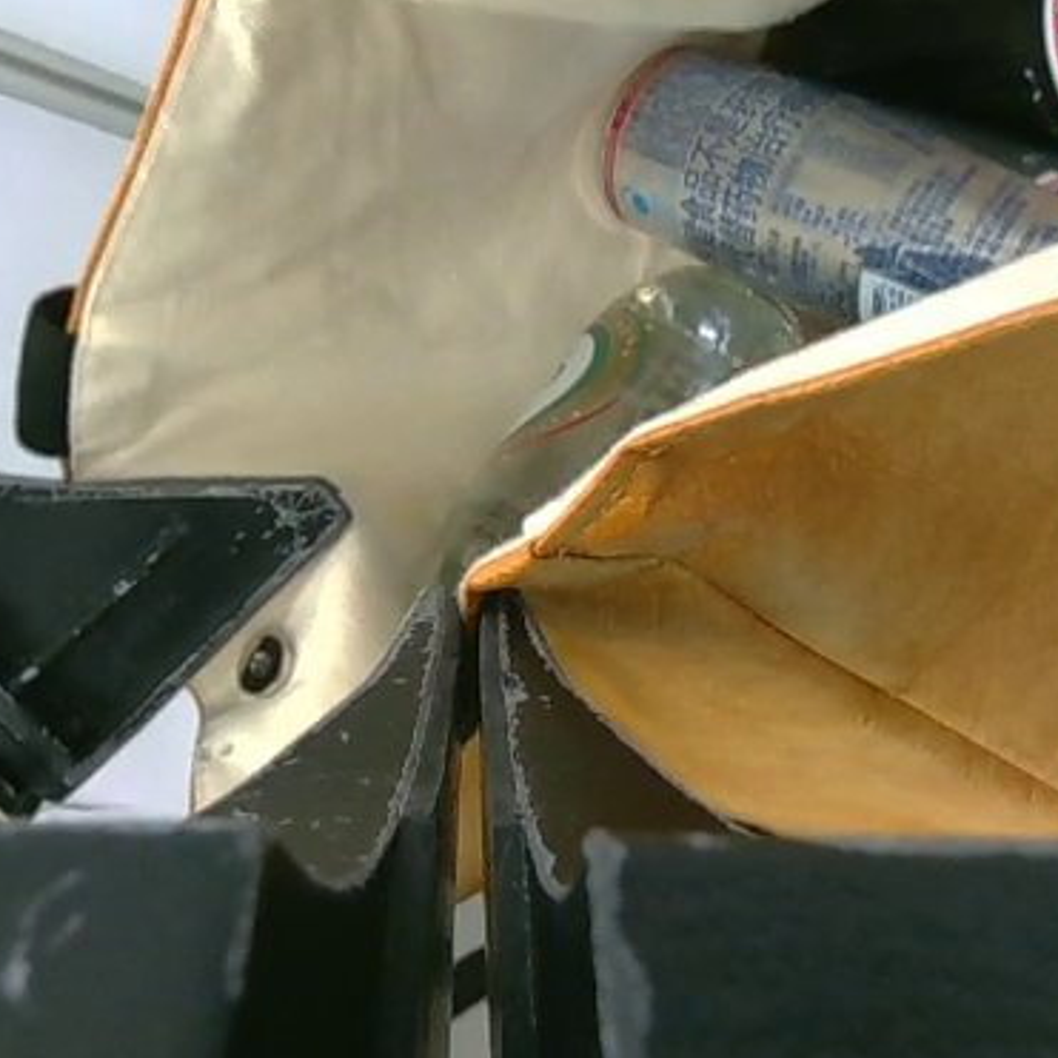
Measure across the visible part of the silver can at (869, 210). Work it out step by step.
Actual size ≈ 4.5 cm
Endpoints: (839, 313), (898, 113)
Size in pixels = √((898 - 839)² + (313 - 113)²) = 209 px
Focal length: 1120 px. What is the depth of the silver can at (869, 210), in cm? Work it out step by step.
Distance = focal length × actual size / size in pixels = 1120 × 4.5 / 209 = 24.1 cm
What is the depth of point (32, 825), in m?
0.034
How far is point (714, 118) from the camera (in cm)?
26.4
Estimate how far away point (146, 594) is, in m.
0.235
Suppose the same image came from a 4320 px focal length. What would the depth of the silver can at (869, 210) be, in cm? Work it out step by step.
Distance = focal length × actual size / size in pixels = 4320 × 4.5 / 209 = 93.0 cm
